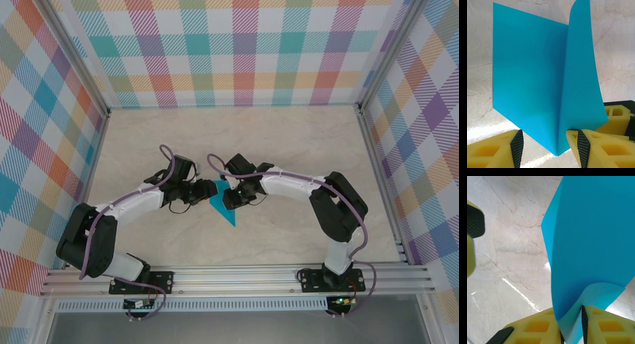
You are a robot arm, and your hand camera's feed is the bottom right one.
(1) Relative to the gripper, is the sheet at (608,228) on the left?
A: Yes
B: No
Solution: B
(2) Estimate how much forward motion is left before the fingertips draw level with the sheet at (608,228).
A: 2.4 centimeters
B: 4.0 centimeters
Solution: B
